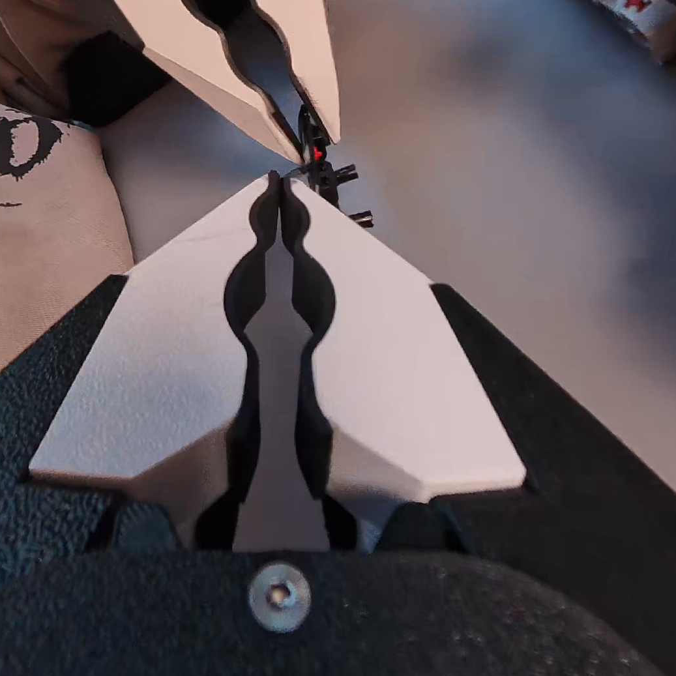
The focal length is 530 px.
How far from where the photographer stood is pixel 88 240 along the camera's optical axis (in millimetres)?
269

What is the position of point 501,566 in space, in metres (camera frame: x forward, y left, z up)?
(0.060, -0.015, -0.021)

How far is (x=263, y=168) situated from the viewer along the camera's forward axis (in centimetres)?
22.1

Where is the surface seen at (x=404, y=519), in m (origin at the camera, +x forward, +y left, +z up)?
(0.066, -0.007, -0.019)

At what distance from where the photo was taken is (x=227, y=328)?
0.084 meters

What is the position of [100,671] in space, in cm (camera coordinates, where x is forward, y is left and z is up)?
(5.0, 2.1, -2.7)

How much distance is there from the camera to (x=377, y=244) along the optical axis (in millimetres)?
104

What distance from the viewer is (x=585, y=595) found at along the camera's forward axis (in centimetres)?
6.3

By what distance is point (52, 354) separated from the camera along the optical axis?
0.078m

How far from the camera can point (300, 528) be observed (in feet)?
0.642

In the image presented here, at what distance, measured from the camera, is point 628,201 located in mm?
136

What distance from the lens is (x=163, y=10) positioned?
0.143 meters
